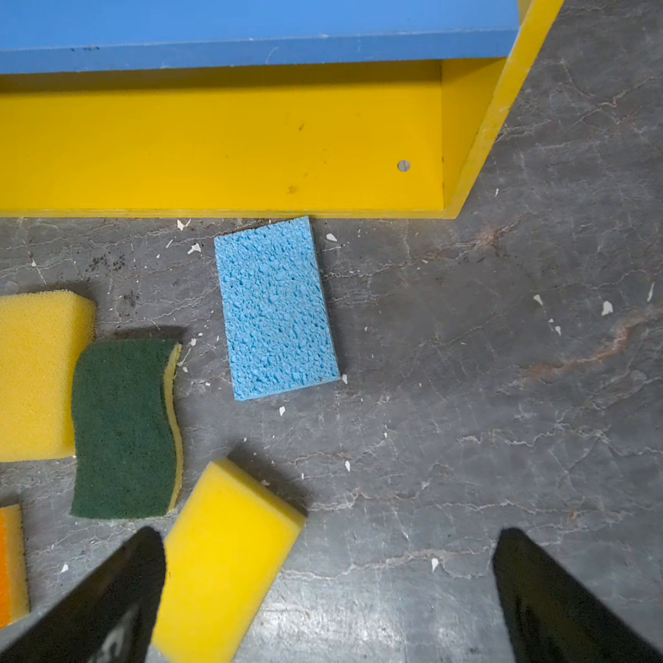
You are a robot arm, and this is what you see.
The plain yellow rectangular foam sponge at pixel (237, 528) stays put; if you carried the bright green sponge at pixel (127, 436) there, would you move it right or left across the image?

right

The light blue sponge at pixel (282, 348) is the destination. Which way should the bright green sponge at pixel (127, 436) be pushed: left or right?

right

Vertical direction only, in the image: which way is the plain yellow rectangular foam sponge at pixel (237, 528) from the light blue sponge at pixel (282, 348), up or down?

down

